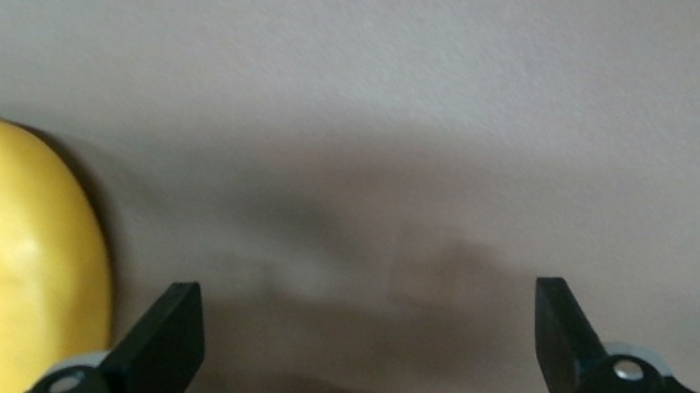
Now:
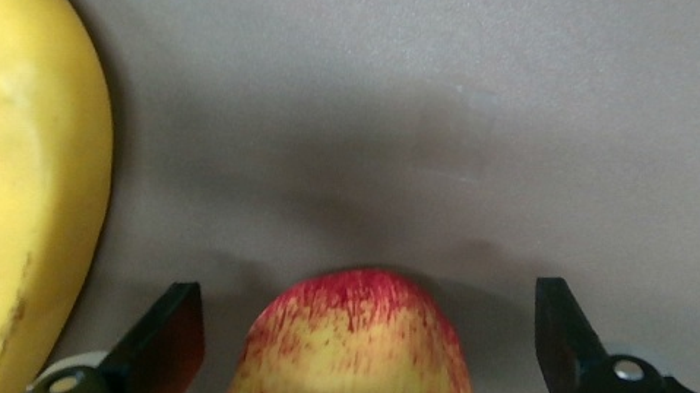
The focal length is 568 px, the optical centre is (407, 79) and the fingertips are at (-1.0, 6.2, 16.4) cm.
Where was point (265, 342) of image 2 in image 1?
out of view
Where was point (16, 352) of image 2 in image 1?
out of view
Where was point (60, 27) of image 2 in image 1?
[61, 202]
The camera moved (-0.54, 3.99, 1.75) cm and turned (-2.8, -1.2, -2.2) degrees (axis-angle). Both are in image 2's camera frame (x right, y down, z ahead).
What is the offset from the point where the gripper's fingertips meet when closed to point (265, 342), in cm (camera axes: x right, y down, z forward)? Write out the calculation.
In image 1: out of view, so can't triangulate
Estimated depth ≈ 14.5 cm
Right of the camera = (x - centre x) * depth / focal length = (265 - 407) * 14.5 / 568 = -3.6 cm
Down from the camera = (y - centre y) * depth / focal length = (342 - 79) * 14.5 / 568 = 6.7 cm
Offset = (right, down, depth) - fingertips = (-3.6, 6.7, 14.5) - (-1.0, 6.2, 16.4) = (-2.6, 0.5, -1.9) cm
Is that point where the fingertips would close? maybe
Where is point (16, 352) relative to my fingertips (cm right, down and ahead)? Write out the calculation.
In image 1: out of view, so can't triangulate
Estimated depth ≈ 15.2 cm
Right of the camera ≈ -10.6 cm
Down from the camera ≈ 7.4 cm
Offset = (right, down, depth) - fingertips = (-10.6, 7.4, 15.2) - (-1.0, 6.2, 16.4) = (-9.6, 1.2, -1.2) cm
Is that point where the fingertips would close? no
